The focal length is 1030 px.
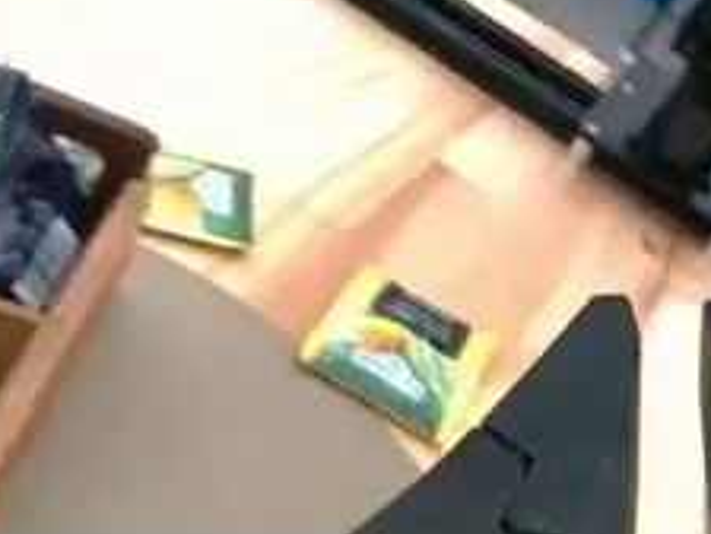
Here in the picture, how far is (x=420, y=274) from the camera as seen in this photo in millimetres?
477

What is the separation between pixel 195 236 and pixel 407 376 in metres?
0.101

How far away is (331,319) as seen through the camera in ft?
1.383

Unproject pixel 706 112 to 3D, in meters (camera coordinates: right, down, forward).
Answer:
(0.218, -0.095, 0.611)

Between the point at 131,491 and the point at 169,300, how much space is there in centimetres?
8.7

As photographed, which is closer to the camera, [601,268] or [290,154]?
[290,154]

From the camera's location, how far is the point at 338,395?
39.5 centimetres

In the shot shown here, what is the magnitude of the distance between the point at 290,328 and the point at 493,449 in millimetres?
343

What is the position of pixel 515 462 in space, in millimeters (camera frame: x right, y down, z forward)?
(11, 13, 71)

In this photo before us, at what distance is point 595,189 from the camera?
0.619 meters

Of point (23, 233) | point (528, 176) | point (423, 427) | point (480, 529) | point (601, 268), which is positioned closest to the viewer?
point (480, 529)

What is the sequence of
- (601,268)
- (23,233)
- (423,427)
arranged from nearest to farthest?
(23,233)
(423,427)
(601,268)

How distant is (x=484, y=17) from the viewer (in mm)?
705

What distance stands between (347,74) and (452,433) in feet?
0.881

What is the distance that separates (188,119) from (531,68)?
0.913 feet

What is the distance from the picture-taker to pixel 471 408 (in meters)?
0.416

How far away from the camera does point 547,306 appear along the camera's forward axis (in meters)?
0.499

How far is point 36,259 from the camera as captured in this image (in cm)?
32.2

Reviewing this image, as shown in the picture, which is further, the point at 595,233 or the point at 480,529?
the point at 595,233

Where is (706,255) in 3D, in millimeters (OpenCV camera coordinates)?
(217, -5, 613)

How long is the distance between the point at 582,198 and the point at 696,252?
0.269 feet

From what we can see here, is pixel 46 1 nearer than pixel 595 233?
Yes

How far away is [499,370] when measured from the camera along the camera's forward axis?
0.446 metres
